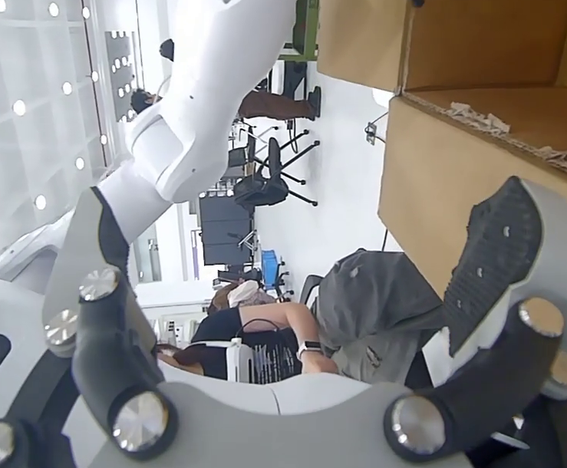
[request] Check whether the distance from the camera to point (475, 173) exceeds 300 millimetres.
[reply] no
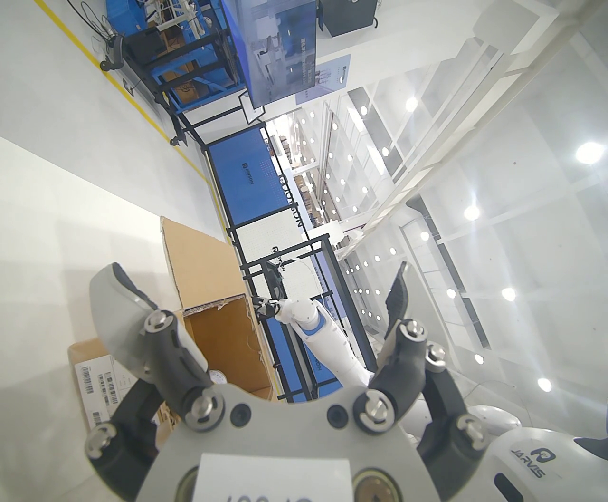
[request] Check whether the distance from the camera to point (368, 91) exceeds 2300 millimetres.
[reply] yes
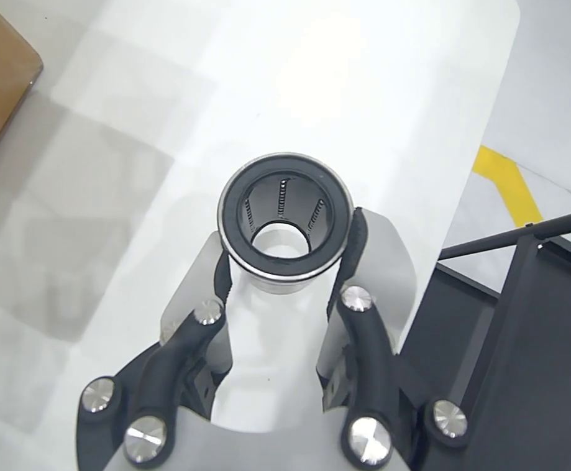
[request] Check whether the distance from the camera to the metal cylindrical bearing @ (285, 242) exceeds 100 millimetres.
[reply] yes
